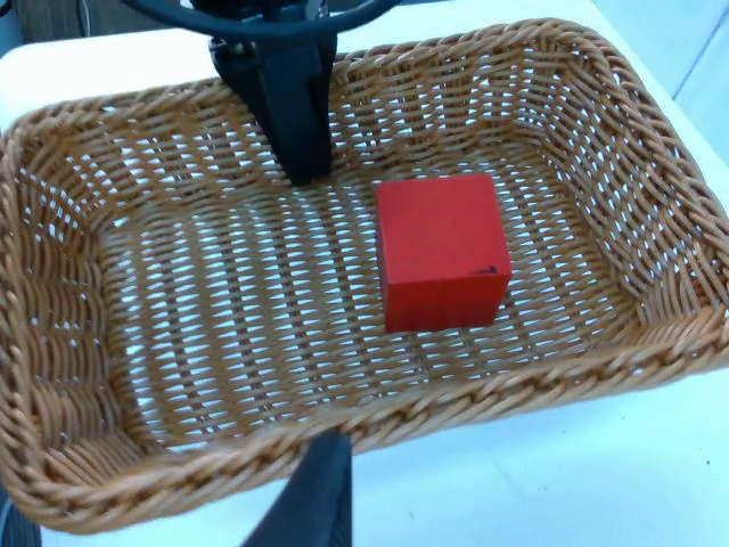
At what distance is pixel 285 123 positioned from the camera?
32.3cm

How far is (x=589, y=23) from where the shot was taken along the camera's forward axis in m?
0.828

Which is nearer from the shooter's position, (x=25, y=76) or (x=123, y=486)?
(x=123, y=486)

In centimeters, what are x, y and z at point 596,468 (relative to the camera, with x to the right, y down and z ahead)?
(17.3, 13.1, 52.1)

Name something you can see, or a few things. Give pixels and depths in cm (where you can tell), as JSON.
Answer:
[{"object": "cube", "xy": [442, 247], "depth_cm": 30.1}, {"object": "basket", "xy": [638, 194]}]

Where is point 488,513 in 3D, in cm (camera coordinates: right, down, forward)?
(8.8, 15.6, 49.3)

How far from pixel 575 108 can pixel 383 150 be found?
0.104 m

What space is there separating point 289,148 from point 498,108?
0.401 feet

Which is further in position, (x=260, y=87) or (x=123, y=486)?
(x=260, y=87)

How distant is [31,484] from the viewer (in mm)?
233

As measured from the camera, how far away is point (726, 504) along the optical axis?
51.8 cm

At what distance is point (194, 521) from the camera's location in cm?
46.8

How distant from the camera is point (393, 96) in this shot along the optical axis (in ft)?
1.183

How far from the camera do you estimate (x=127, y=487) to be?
229 millimetres

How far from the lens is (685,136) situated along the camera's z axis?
737 millimetres

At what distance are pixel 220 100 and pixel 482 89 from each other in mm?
137

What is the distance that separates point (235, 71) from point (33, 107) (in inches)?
17.88
